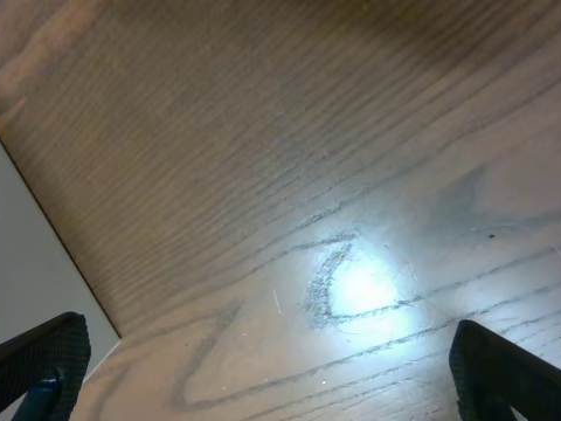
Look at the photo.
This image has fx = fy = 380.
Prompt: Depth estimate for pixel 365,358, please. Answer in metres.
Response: About 0.237 m

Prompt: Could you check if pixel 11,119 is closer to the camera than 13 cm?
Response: Nope

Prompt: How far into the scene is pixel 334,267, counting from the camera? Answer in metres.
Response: About 0.221 m

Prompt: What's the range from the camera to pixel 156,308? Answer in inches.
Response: About 10.1 in

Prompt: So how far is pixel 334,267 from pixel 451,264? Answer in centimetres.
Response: About 6.2 cm

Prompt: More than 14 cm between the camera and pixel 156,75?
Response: Yep

